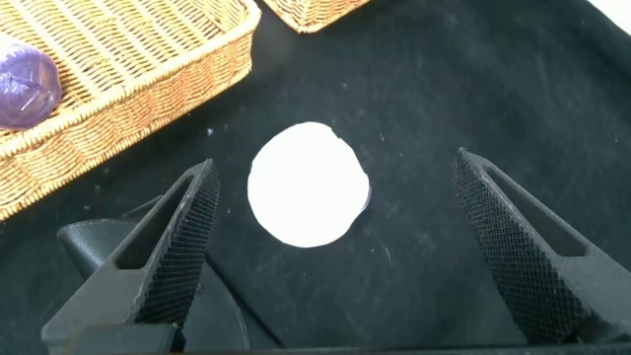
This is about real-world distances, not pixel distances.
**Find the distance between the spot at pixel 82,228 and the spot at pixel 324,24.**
About 326 mm.

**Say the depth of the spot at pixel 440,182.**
Around 336 mm.

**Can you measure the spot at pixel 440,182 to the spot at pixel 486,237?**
Roughly 251 mm.

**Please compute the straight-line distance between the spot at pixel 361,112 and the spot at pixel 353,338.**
Close to 220 mm.

